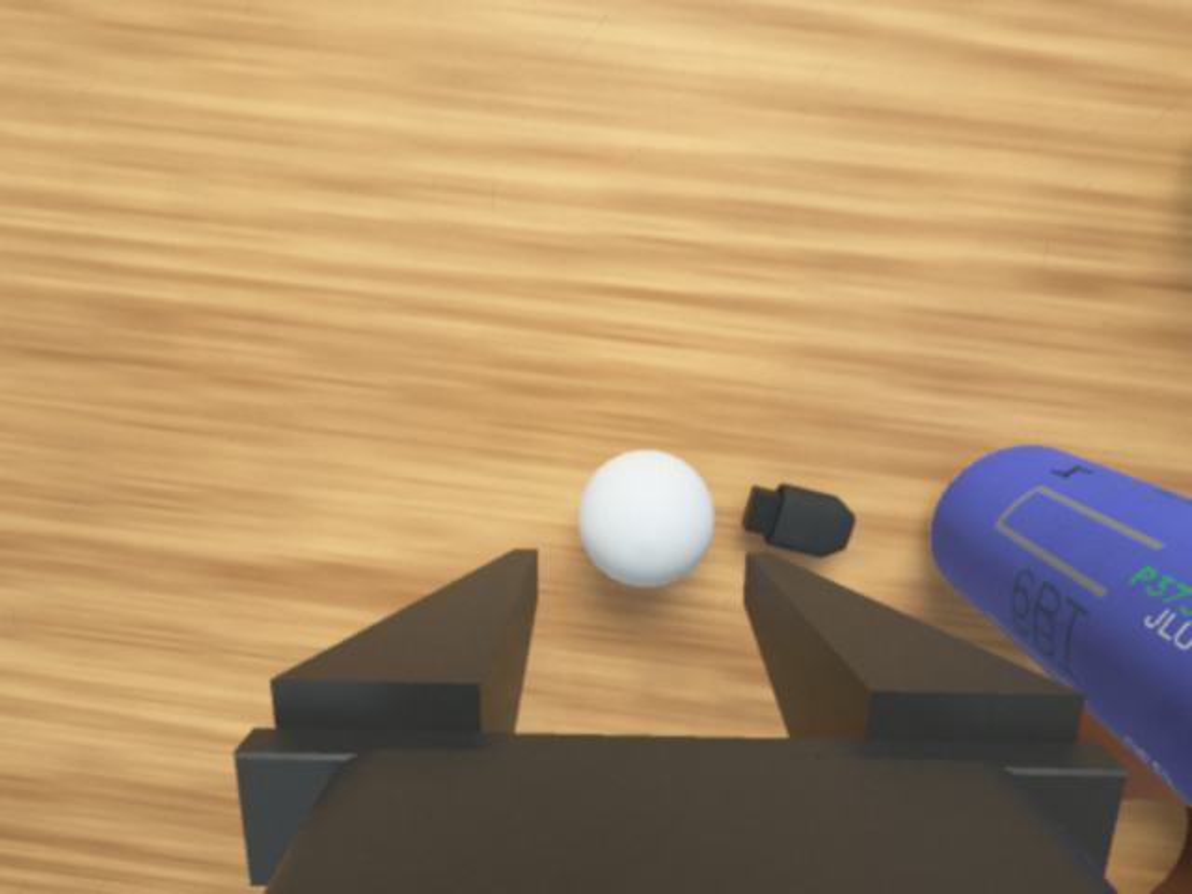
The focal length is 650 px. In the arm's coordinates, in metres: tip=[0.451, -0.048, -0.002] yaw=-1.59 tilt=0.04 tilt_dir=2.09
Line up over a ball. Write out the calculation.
Ball: at (645, 518)
Going straight down, the gripper lands at: (640, 561)
Offset right in the image ≈ 0.001 m
Offset up in the image ≈ 0.012 m
Image right, in the arm's axes = (cos(yaw), sin(yaw)) = (cos(-1.59), sin(-1.59)) = (-0.019, -1.000)
Image up, in the arm's axes = (-sin(yaw), cos(yaw)) = (1.000, -0.019)
Move = offset right × image right + offset up × image up = 0.001 × (-0.019, -1.000) + 0.012 × (1.000, -0.019) = (0.012, -0.001) m
New position = tip + move = (0.451, -0.048) + (0.012, -0.001) = (0.463, -0.049) m
Length of the move = √(0.012² + (-0.001)²) = 0.012 m
Lined up to begin with (within 0.02 m)? 0.012 < 0.02, so yes
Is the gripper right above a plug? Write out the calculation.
Plug: at (799, 520)
Going straight down, the gripper lands at: (640, 561)
Offset right in the image ≈ 0.048 m
Offset up in the image ≈ 0.003 m
Image right, in the arm's axes = (cos(yaw), sin(yaw)) = (cos(-1.59), sin(-1.59)) = (-0.019, -1.000)
Image up, in the arm's axes = (-sin(yaw), cos(yaw)) = (1.000, -0.019)
Move = offset right × image right + offset up × image up = 0.048 × (-0.019, -1.000) + 0.003 × (1.000, -0.019) = (0.002, -0.048) m
New position = tip + move = (0.451, -0.048) + (0.002, -0.048) = (0.453, -0.096) m
Length of the move = √(0.002² + (-0.048)²) = 0.048 m
Lined up (within 0.02 m)? 0.048 ≥ 0.02, so no
